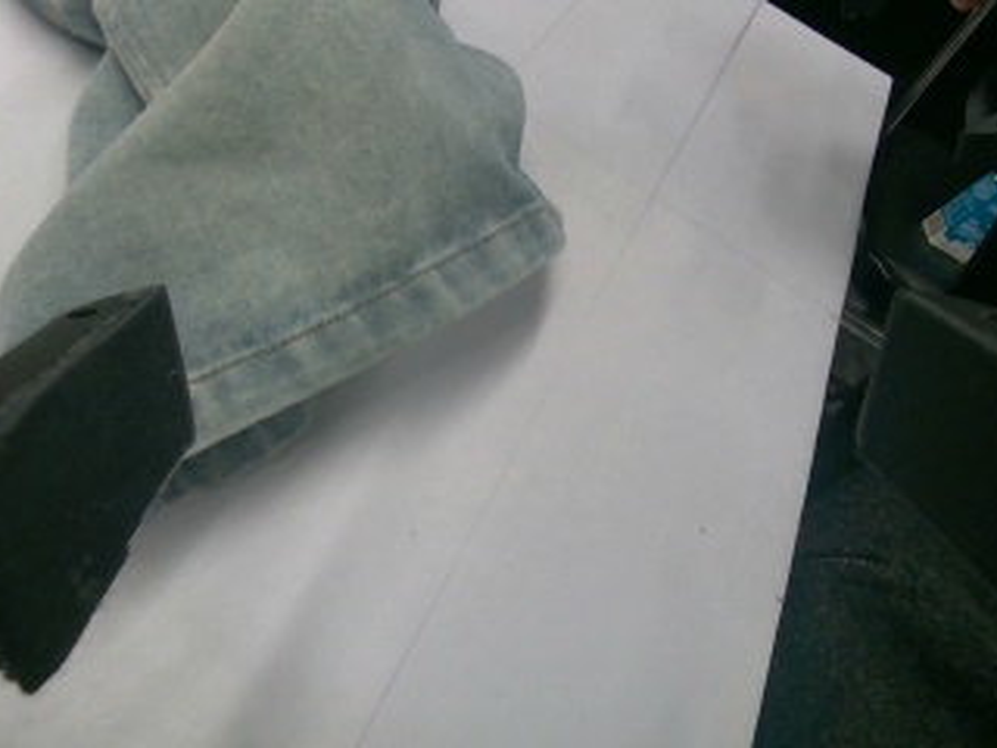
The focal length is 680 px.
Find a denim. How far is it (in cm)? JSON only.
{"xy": [300, 185], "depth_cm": 18.1}
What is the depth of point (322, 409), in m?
0.22
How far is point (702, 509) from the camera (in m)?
0.25
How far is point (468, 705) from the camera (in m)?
0.19
